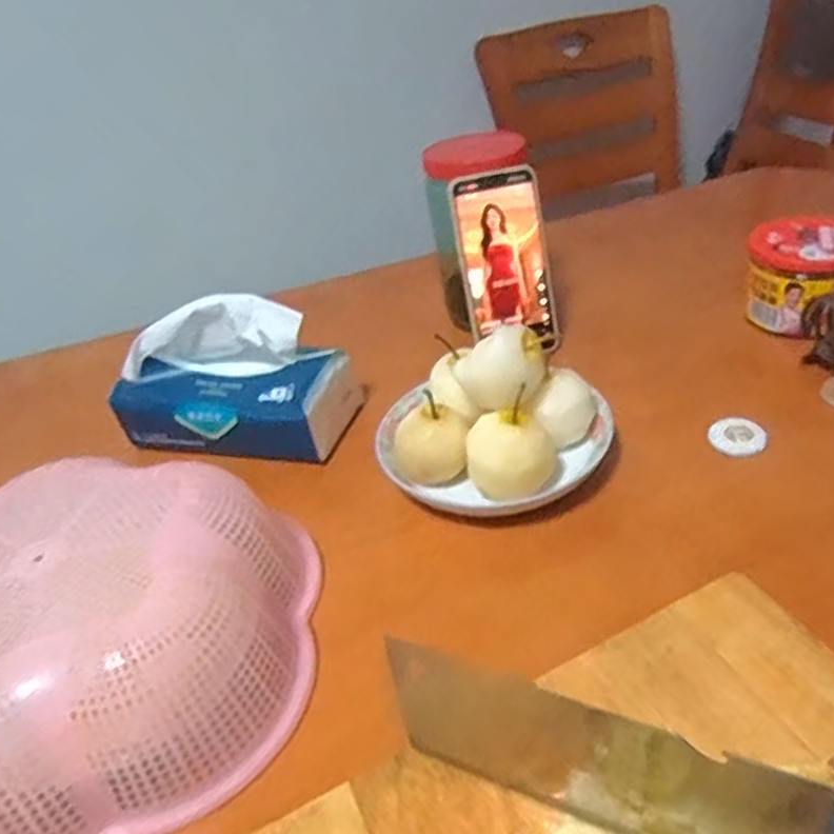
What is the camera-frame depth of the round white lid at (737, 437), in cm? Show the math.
Edge pixels: (707, 436), (768, 436)
True size parallel to the image plane ≈ 4.6 cm
Apparent size = 768 - 707 = 61 px
Focal length ≈ 750 px
Depth = focal length × true size / apparent size = 750 × 4.6 / 61 = 56.6 cm
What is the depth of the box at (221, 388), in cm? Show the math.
Edge pixels: (115, 382), (364, 402)
True size parallel to the image plane ≈ 20.2 cm
Apparent size = √((364 - 115)² + (402 - 382)²) = 250 px
Depth = focal length × true size / apparent size = 750 × 20.2 / 250 = 60.6 cm
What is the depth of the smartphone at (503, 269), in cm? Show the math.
Edge pixels: (517, 165), (548, 352)
True size parallel to the image plane ≈ 16.8 cm
Apparent size = √((548 - 517)² + (352 - 165)²) = 190 px
Depth = focal length × true size / apparent size = 750 × 16.8 / 190 = 66.3 cm
